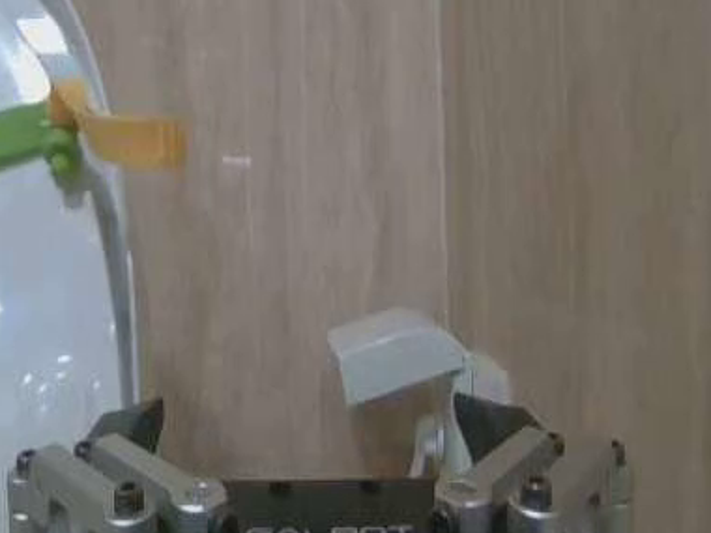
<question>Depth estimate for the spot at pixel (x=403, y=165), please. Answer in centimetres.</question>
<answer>The distance from the camera to the spot at pixel (x=403, y=165) is 72.4 centimetres.</answer>
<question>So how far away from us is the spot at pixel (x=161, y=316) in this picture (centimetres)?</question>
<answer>Seen from the camera, the spot at pixel (x=161, y=316) lies at a depth of 67.7 centimetres.</answer>
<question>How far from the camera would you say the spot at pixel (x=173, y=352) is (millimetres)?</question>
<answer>Looking through the camera, the spot at pixel (x=173, y=352) is about 682 millimetres away.</answer>
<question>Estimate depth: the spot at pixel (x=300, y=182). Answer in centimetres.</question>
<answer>Measured from the camera, the spot at pixel (x=300, y=182) is 70.5 centimetres away.</answer>
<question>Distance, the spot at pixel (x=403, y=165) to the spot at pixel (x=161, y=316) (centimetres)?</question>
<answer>The straight-line distance between the spot at pixel (x=403, y=165) and the spot at pixel (x=161, y=316) is 30.9 centimetres.</answer>
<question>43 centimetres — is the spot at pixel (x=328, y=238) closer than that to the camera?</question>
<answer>no</answer>
